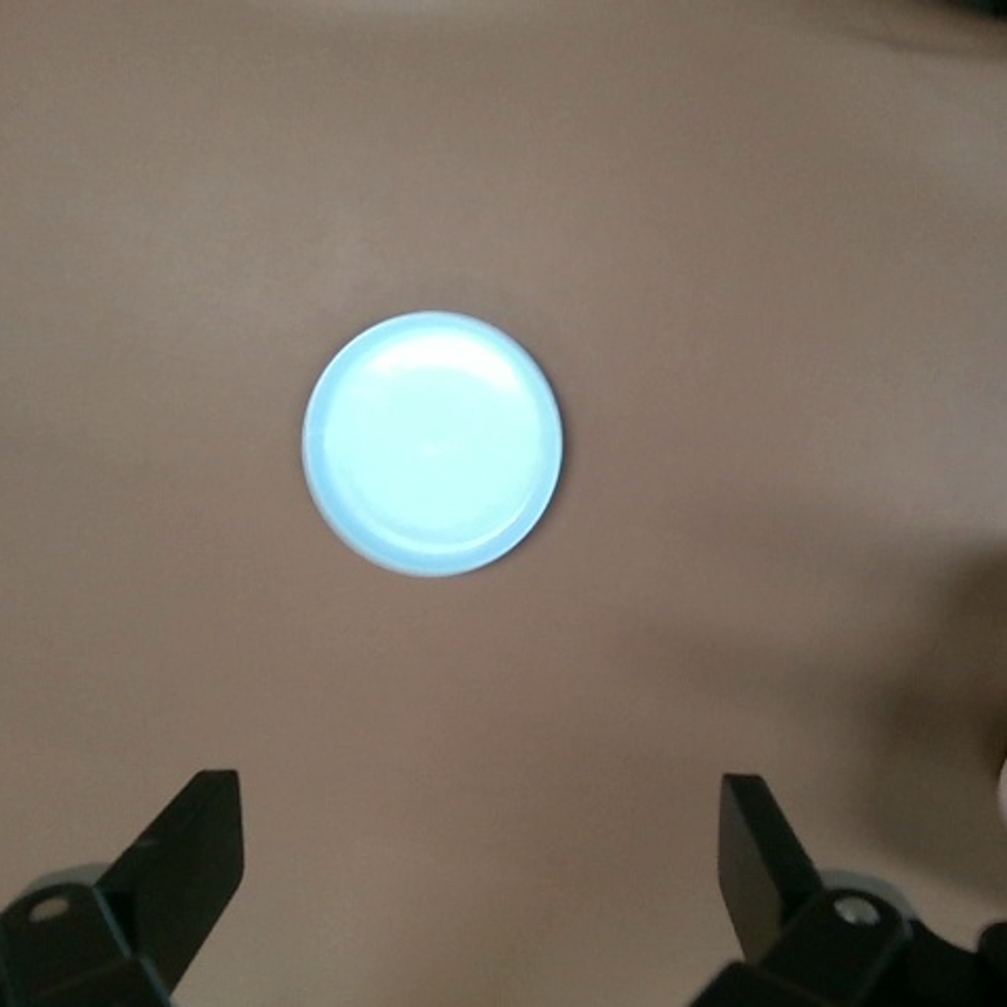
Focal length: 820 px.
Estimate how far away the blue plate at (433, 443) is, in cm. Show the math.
Real size ≈ 18.9 cm
Edge pixels: (433, 311), (433, 575)
Size in the image = 575 - 311 = 264 px
Distance = focal length · real size / size in the image = 820 · 18.9 / 264 = 58.7 cm
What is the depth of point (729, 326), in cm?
56.7
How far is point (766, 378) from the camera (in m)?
0.569
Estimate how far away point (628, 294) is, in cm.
57.1
